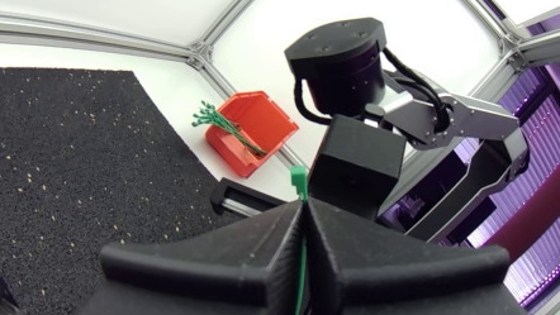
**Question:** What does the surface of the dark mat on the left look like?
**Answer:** It is black and grainy with small light-coloured specks scattered across it.

**Question:** What depth would a depth sensor at the camera report for point (x=212, y=152), in centimetres?
**Answer:** 60.0cm

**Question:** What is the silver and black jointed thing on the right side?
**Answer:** A robot arm

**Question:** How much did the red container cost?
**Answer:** Can't tell from the photo

